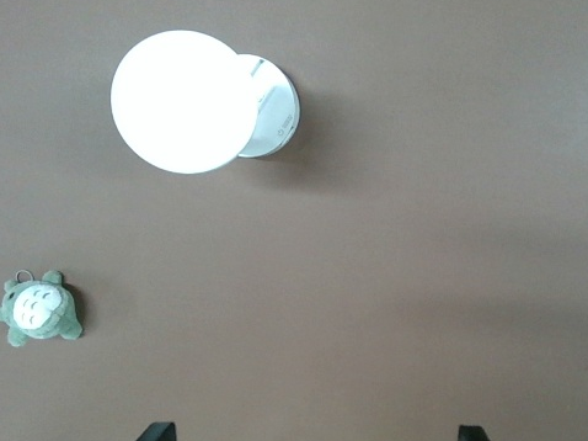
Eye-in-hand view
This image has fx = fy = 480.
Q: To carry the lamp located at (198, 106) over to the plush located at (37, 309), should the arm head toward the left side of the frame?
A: Yes.
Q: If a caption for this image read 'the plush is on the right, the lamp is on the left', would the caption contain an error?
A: Yes.
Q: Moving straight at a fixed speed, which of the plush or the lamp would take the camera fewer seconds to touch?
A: The lamp.
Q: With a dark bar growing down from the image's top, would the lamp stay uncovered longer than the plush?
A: No.
